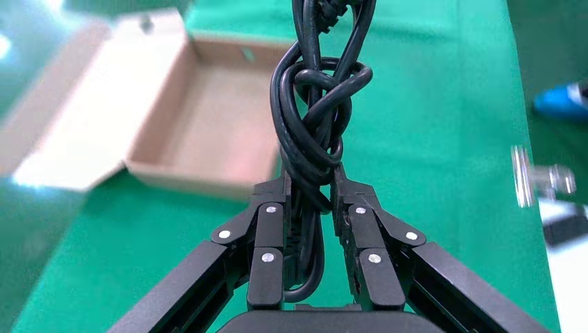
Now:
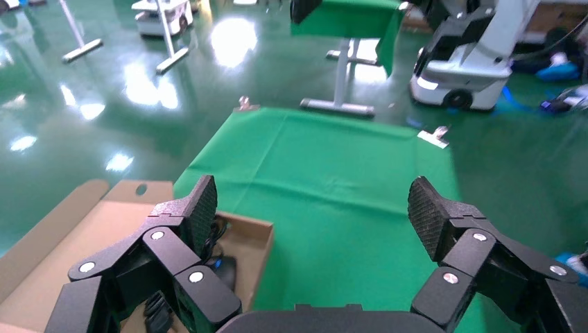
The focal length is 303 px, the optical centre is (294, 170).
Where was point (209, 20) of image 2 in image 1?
out of view
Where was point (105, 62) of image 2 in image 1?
out of view
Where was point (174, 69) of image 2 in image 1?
out of view
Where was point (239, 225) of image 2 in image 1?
[266, 54]
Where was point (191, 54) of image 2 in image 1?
out of view
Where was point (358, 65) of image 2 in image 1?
out of view
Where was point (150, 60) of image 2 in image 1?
out of view
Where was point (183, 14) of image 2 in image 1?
out of view
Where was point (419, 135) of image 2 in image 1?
out of view
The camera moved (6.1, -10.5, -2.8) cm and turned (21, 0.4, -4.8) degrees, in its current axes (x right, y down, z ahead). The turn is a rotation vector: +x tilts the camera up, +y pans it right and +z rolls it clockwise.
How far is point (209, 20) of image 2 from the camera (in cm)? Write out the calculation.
Same point in image 1: out of view, so can't triangulate
Depth ≈ 380.9 cm
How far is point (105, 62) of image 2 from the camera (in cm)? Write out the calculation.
Same point in image 1: out of view, so can't triangulate
Depth ≈ 286.0 cm
